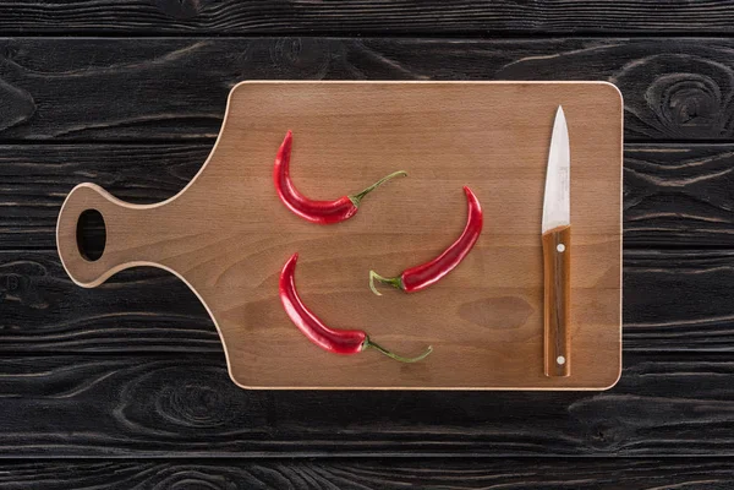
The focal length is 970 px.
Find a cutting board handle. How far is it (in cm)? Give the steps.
Pixel: (116, 234)
Edges: (56, 237), (154, 234)
Size in pixels = sqrt((154 - 56)**2 + (237 - 234)**2) = 98 px
Actual size ~ 7.3 cm
Depth = focal length * actual size / size in pixels = 970 * 7.3 / 98 = 72.3 cm
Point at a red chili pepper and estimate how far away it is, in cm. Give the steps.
Pixel: (321, 328)
Edges: (280, 292), (414, 361)
Size in pixels = sqrt((414 - 280)**2 + (361 - 292)**2) = 151 px
Actual size ~ 11.0 cm
Depth = focal length * actual size / size in pixels = 970 * 11.0 / 151 = 70.7 cm
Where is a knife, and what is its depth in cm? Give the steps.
Pixel: (557, 252)
Edges: (557, 375), (559, 105)
Size in pixels = sqrt((559 - 557)**2 + (375 - 105)**2) = 270 px
Actual size ~ 19.5 cm
Depth = focal length * actual size / size in pixels = 970 * 19.5 / 270 = 70.1 cm
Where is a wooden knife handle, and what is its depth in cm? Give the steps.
Pixel: (557, 300)
Edges: (557, 375), (558, 227)
Size in pixels = sqrt((558 - 557)**2 + (375 - 227)**2) = 148 px
Actual size ~ 10.7 cm
Depth = focal length * actual size / size in pixels = 970 * 10.7 / 148 = 70.1 cm
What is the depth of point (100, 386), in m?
0.76
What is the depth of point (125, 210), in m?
0.72
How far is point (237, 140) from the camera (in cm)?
71.7
